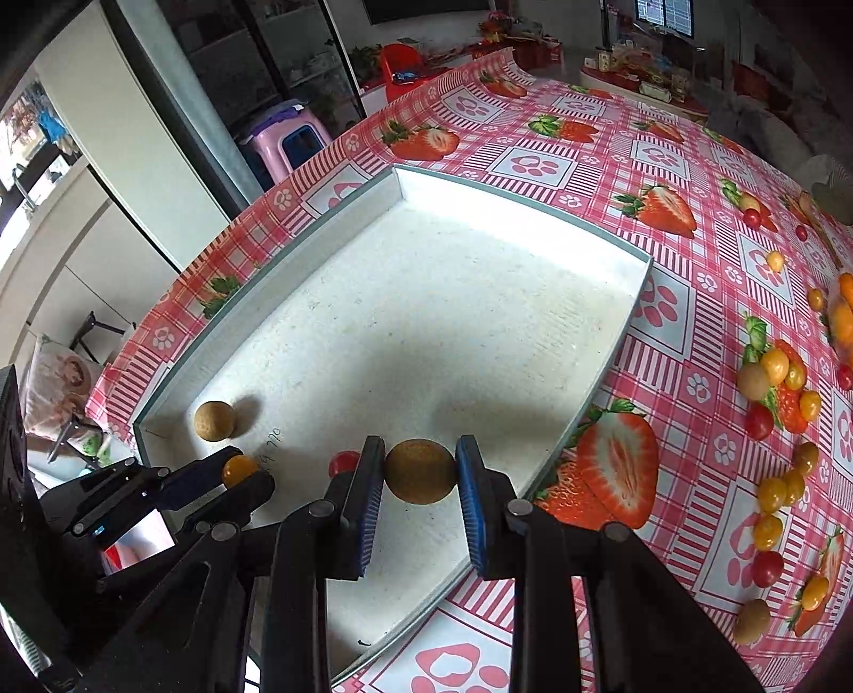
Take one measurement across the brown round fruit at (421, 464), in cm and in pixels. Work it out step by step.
Actual size: about 2.5 cm
Endpoints: (421, 438), (421, 505)
Size in the image = 505 - 438 = 67 px
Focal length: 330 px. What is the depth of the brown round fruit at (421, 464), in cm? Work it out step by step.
Depth = focal length * actual size / size in the image = 330 * 2.5 / 67 = 12.3 cm
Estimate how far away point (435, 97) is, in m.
0.308
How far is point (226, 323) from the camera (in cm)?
19.7
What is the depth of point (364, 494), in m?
0.086
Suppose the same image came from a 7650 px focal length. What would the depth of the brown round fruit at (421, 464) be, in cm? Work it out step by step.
Depth = focal length * actual size / size in the image = 7650 * 2.5 / 67 = 285.4 cm
